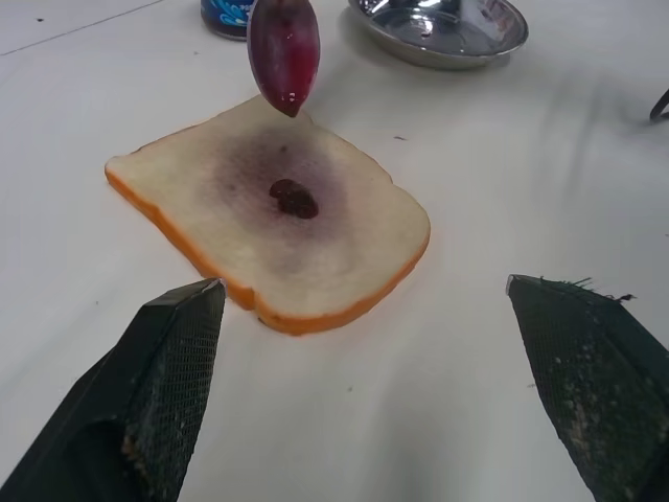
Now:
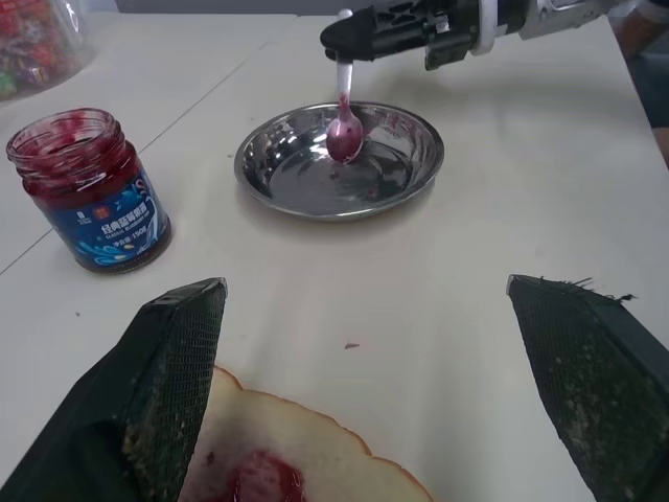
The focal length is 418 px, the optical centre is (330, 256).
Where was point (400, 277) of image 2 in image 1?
[452, 114]
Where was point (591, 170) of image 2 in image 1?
[641, 105]
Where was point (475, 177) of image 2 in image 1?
[541, 76]
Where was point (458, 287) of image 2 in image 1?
[494, 134]
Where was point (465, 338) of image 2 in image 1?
[485, 163]
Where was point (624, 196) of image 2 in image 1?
[659, 129]
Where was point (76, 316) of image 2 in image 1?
[193, 53]
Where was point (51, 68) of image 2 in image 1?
out of view
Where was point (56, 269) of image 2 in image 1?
[181, 20]
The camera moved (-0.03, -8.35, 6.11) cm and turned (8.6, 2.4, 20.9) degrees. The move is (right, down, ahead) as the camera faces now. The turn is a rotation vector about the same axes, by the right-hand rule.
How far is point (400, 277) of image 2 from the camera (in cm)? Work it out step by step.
In image 1: (452, 114)
Lens distortion: small
With the camera's turn undone = (452, 114) rotated by (-8.6, -2.4, -20.9) degrees = (384, 152)
Shift in y = 152 − 277 = -125 px
Pixels from centre = 152 − 256 = -104 px
Depth = (focal length × move down − pixels from centre × move ahead) / shift = (418 × (-8.35) − (-104) × 6.11) / (-125) = (-3490.3 − (-635.44)) / (-125) = -2854.86 / (-125) = 22.8 cm
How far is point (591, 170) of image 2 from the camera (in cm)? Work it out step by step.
In image 1: (641, 105)
Lens distortion: too large to triangulate
Depth by eye ≈ 27.4 cm
